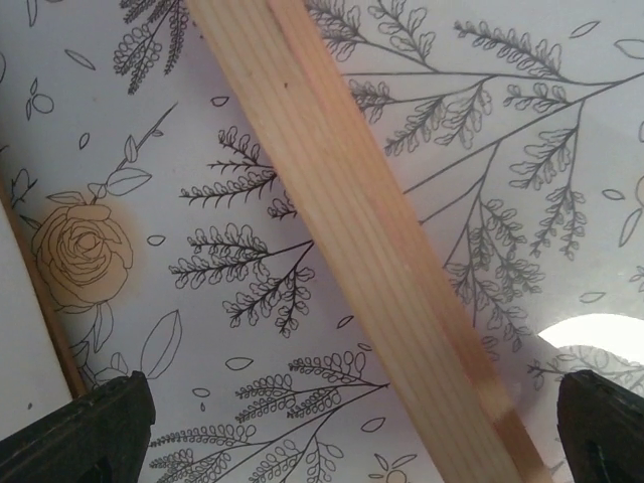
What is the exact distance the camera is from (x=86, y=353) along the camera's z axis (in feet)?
0.381

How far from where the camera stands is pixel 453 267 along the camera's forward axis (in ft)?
0.333

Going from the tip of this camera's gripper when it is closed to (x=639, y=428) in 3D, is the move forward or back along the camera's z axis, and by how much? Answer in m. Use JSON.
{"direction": "back", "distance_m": 0.030}

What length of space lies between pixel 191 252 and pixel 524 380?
87mm

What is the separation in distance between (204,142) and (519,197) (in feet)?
0.247

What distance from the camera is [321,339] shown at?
108 mm

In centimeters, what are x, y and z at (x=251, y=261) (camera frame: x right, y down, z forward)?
(-1.7, 0.5, 10.8)

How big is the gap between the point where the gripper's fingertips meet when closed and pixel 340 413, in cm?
1.7

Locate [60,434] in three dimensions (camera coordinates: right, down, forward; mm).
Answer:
(-41, 30, 70)

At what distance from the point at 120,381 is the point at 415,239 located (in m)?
0.068

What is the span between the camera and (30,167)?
0.112m

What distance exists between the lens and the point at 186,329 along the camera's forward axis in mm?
112

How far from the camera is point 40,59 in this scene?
0.109 meters

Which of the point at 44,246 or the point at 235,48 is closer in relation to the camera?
the point at 235,48

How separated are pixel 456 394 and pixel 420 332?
0.015 m

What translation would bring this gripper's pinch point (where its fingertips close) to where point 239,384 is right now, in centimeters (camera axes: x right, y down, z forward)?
(-2.7, 0.2, 1.7)

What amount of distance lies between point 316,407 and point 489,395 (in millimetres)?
43

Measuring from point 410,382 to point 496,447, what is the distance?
0.022m

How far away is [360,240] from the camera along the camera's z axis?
8.5 centimetres

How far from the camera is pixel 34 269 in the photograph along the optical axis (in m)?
0.114

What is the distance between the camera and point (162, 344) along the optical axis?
11.3cm

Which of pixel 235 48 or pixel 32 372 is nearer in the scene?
pixel 235 48

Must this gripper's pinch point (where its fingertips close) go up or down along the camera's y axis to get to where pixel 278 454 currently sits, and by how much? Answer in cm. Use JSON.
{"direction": "down", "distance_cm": 2.1}

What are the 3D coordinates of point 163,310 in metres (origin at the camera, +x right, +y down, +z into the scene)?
(-0.040, 0.017, 0.112)

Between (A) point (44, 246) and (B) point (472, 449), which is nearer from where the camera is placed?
(B) point (472, 449)
